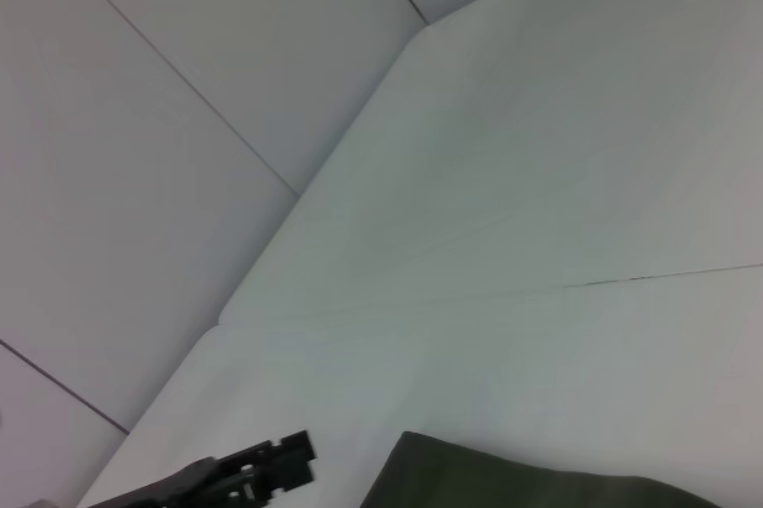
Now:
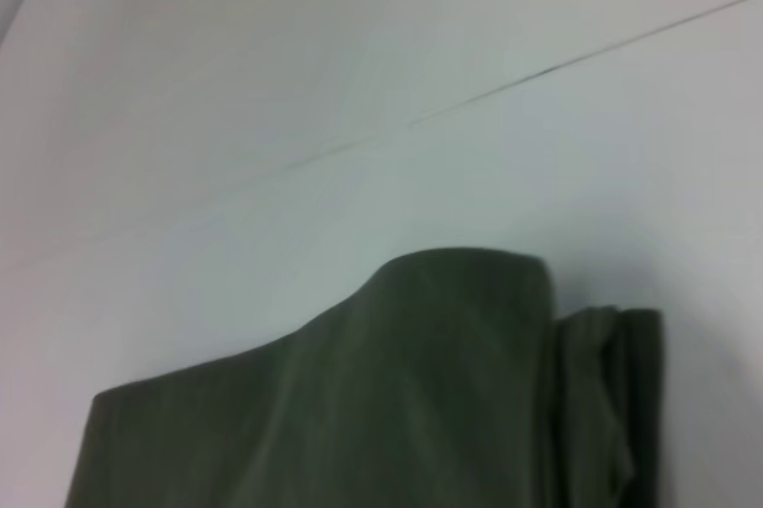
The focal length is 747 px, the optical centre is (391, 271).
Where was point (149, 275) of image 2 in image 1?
[456, 343]
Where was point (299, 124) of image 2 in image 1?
[605, 248]
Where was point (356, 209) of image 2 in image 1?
[648, 332]
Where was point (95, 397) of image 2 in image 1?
[404, 432]
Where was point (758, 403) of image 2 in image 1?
out of view
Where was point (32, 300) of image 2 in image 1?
[356, 341]
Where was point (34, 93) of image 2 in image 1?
[374, 173]
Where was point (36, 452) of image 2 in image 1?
[348, 461]
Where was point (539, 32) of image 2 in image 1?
out of view
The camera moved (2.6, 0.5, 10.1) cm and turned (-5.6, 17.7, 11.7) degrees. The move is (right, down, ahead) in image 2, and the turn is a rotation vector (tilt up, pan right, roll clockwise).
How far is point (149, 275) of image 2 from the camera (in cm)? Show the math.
Match in image 1: (456, 343)
Lens distortion: small
Without the rotation = (456, 343) rotated by (5.6, -17.7, -11.7) degrees = (230, 279)
Disparity in x = 230 - 149 = 81 px
Pixels from centre = 230 - 391 = -161 px
Depth = (focal length · move right - pixels from centre · move ahead) / disparity = (747 · 2.6 - (-161) · 10.1) / 81 = (1942.2 - (-1626.1)) / 81 = 3568.3 / 81 = 44.1 cm
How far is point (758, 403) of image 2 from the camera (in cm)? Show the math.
Match in image 1: out of view, so can't triangulate
Depth by eye ≈ 21.2 cm
